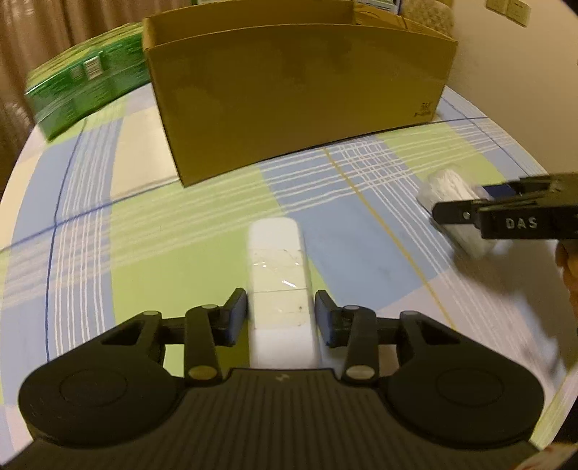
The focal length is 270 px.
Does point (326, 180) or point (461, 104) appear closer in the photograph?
point (326, 180)

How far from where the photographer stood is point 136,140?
0.901 ft

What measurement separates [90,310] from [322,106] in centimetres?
25.7

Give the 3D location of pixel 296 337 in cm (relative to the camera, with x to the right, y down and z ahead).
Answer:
(0.7, 5.6, 13.5)

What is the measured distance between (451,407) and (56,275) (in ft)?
0.873

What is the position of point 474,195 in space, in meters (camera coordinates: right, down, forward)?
(0.169, -0.031, 0.191)

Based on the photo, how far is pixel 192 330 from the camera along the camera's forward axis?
8.2 cm

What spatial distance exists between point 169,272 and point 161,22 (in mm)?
312

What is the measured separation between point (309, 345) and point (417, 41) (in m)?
0.283

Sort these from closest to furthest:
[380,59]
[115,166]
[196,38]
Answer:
[196,38] < [380,59] < [115,166]

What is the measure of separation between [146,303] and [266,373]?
0.456 ft

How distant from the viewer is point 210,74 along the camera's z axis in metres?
0.158

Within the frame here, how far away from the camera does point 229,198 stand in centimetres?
22.4

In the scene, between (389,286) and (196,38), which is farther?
(389,286)

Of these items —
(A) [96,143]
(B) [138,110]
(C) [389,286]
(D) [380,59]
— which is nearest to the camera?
(C) [389,286]

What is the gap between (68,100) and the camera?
0.269 meters

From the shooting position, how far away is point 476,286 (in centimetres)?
17.5

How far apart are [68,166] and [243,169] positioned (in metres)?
0.232

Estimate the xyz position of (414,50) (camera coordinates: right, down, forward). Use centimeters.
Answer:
(13.3, -18.2, 20.3)

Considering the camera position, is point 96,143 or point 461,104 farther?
point 461,104

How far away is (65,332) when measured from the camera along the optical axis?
143mm

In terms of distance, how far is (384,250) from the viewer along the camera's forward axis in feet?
0.647

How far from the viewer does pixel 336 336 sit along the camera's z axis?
0.098 m
